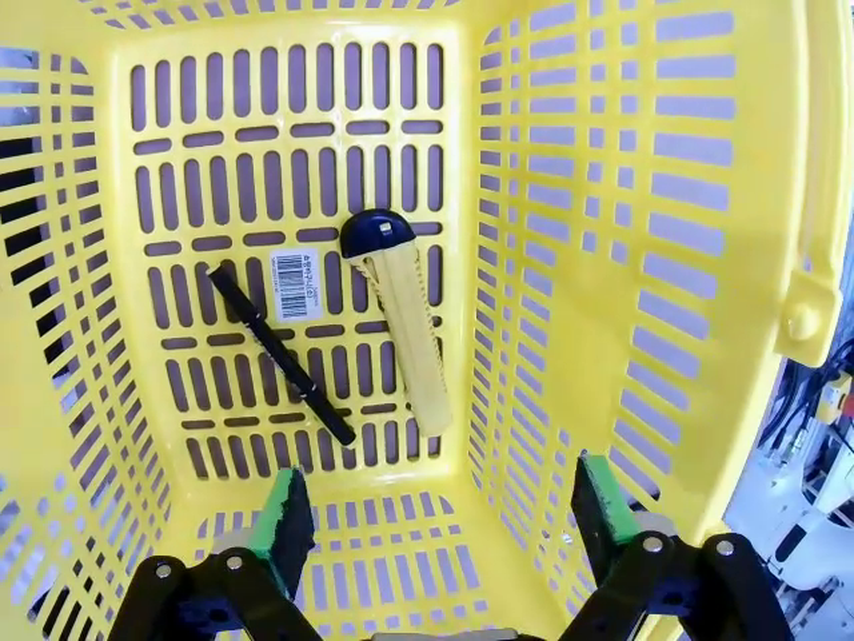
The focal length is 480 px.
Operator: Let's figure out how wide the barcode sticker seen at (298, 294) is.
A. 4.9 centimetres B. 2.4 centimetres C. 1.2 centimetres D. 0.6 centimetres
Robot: B. 2.4 centimetres
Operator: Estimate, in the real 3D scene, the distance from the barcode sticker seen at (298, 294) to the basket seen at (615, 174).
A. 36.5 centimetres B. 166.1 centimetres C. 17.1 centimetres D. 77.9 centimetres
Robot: C. 17.1 centimetres
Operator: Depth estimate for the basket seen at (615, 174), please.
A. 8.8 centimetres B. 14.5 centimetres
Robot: B. 14.5 centimetres
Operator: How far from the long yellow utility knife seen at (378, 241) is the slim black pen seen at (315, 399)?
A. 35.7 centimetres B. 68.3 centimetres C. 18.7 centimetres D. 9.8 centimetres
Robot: D. 9.8 centimetres
